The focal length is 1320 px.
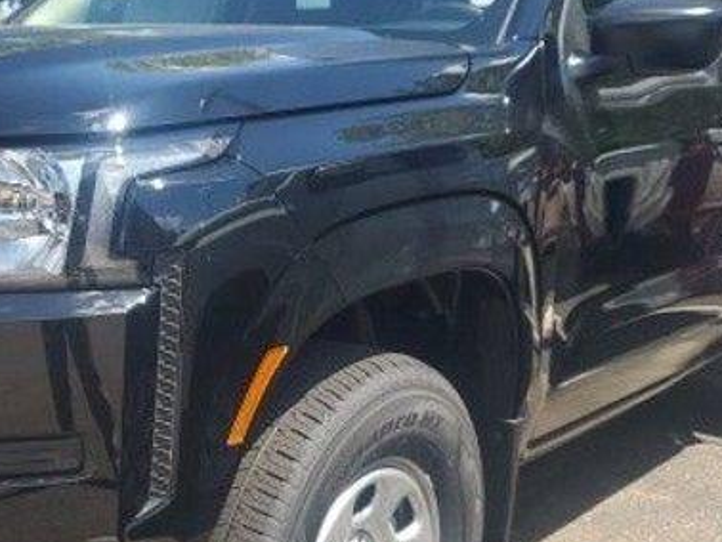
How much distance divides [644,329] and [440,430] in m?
1.10

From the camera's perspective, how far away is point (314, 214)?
2.25 m

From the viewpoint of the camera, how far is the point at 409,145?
251 cm

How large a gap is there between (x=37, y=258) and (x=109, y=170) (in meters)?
0.17

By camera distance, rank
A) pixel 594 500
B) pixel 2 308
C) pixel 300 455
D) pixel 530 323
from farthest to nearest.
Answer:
pixel 594 500
pixel 530 323
pixel 300 455
pixel 2 308

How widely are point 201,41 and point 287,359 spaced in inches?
27.5

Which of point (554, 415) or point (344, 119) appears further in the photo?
point (554, 415)

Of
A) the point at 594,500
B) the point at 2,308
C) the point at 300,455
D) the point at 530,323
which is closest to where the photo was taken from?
the point at 2,308

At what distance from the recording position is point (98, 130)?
6.54 feet

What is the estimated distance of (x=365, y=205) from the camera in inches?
93.3

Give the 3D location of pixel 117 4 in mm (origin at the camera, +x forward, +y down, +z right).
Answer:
(3740, -759, -693)

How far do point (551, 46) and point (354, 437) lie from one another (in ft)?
3.76

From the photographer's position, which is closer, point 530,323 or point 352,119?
point 352,119

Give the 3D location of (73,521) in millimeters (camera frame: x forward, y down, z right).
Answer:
(1982, 385, -439)

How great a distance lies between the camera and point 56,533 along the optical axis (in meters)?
1.98

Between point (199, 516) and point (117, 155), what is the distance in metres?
0.59

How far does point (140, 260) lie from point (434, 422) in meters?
0.85

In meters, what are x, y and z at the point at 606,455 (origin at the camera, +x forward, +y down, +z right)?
(5.01, 0.69, 0.90)

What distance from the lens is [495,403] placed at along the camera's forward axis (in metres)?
2.95

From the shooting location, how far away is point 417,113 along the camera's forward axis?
102 inches

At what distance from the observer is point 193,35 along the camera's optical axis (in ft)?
8.77

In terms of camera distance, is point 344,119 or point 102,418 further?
point 344,119

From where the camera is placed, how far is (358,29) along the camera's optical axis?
10.2 ft
